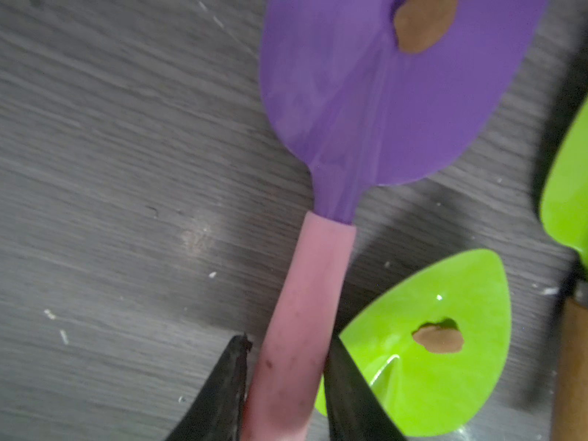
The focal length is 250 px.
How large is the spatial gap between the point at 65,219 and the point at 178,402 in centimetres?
8.9

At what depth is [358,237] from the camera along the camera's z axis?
0.091 m

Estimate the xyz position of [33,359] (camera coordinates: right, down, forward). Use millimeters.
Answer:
(-108, 54, 97)

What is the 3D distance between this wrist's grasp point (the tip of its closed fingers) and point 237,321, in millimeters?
21

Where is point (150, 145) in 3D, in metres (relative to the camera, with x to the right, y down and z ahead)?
(-0.045, -0.022, 0.074)

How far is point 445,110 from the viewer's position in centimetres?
7.6

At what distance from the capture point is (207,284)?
9.3 centimetres

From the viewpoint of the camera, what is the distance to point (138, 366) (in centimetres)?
10.3

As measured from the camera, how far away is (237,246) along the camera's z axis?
0.089 m

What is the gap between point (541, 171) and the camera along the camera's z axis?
3.44 inches

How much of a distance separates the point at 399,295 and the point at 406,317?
0.044ft

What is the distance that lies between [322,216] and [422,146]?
0.038 m

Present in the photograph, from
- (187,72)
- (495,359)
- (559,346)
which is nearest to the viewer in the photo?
(187,72)

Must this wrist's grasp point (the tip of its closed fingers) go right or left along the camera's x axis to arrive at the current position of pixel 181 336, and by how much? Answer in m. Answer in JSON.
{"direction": "left", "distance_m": 0.041}

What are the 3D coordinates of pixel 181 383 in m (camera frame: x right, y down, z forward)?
(-0.050, 0.067, 0.108)

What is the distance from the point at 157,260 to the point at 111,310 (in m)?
0.029

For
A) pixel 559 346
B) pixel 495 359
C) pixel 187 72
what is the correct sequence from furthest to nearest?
pixel 559 346 → pixel 495 359 → pixel 187 72

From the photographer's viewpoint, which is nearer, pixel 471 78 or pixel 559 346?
pixel 471 78

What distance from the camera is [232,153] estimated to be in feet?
0.252

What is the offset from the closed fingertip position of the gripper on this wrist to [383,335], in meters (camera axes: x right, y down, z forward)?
(0.039, -0.007, 0.001)

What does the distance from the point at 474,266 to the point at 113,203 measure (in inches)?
4.60

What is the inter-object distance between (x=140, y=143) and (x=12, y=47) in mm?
38

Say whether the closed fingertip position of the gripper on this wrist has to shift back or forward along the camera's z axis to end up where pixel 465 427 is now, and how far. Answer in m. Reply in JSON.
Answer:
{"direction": "forward", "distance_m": 0.034}

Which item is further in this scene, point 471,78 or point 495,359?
point 495,359

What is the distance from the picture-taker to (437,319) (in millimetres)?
95

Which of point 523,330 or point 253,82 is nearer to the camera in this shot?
point 253,82

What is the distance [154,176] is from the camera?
77 mm
